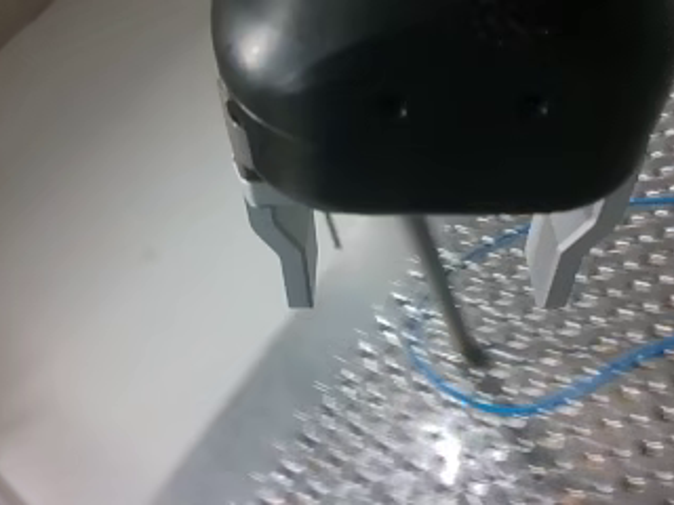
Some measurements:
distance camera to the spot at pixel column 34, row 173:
1787 millimetres
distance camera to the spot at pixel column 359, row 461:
340 millimetres
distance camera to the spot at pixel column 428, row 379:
353 millimetres
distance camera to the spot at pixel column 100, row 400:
1303 millimetres
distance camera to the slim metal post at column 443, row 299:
299 millimetres
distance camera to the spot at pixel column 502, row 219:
395 millimetres
